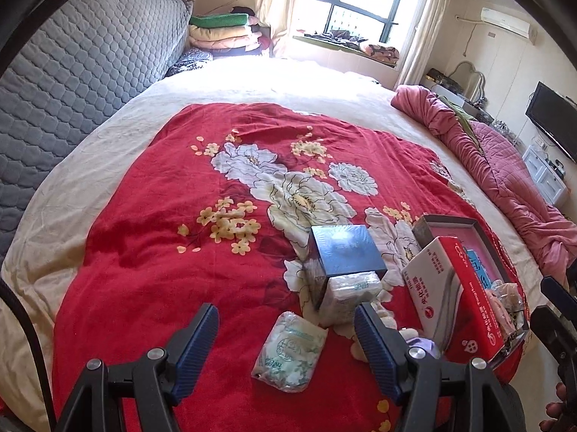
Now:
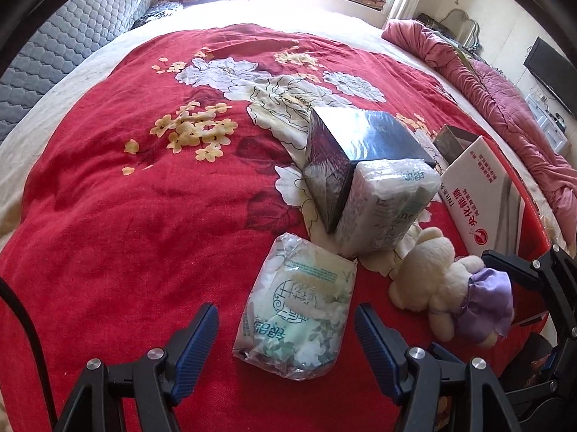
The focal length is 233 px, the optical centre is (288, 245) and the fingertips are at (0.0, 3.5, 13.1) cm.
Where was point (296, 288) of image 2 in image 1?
[290, 342]
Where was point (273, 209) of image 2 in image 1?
[281, 293]
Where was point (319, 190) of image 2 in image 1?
[311, 281]
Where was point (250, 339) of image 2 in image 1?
[262, 367]
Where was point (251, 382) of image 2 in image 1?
[260, 392]
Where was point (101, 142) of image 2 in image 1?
[158, 220]
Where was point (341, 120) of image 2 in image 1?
[328, 238]
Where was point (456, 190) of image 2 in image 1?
[414, 277]
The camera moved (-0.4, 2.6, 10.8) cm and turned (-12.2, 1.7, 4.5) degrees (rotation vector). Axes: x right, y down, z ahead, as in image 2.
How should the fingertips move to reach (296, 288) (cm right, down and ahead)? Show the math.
In image 1: (290, 342)
Lens distortion: small
Without the rotation = (290, 342) rotated by (12.2, -1.7, -4.5) degrees = (288, 288)
Parallax in x = 288 - 296 = -8 px, too small to triangulate
Depth ≈ 12.7 cm
Right of the camera = (x - centre x) * depth / focal length = (296 - 288) * 12.7 / 233 = 0.4 cm
Down from the camera = (y - centre y) * depth / focal length = (288 - 245) * 12.7 / 233 = 2.3 cm
Offset = (right, down, depth) - fingertips = (0.4, 2.3, 12.7) - (0.0, 3.5, 13.1) = (0.4, -1.2, -0.4) cm
Between the fingers? maybe
